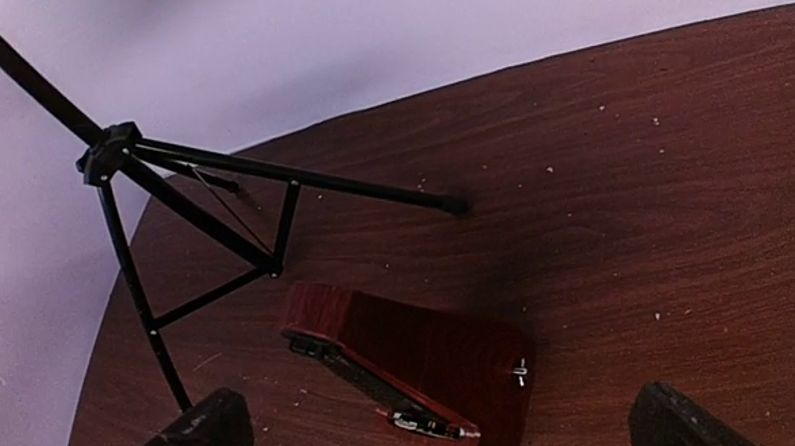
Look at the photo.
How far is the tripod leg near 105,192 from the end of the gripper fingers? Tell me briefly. Right now, the tripod leg near 105,192 is 35.8 cm from the gripper tips.
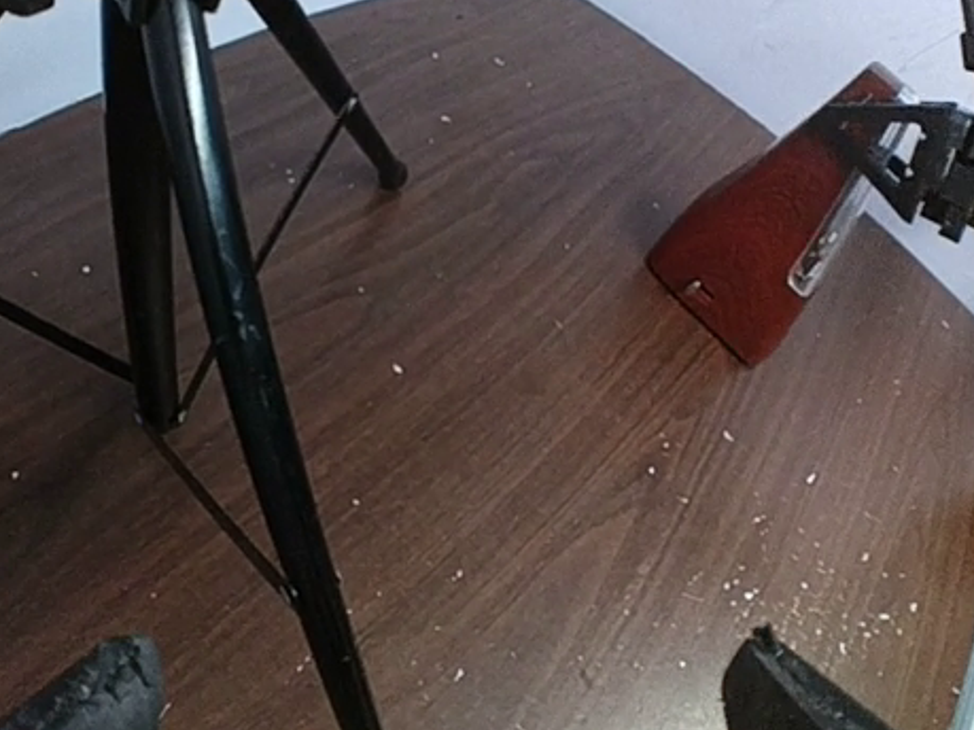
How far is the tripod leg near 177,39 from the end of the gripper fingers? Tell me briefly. Right now, the tripod leg near 177,39 is 12.2 cm from the gripper tips.
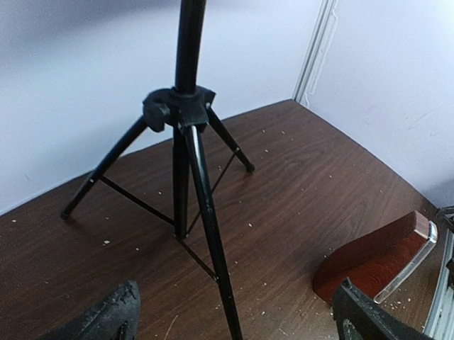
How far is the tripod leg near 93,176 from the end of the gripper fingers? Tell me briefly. Right now, the tripod leg near 93,176 is 25.7 cm from the gripper tips.
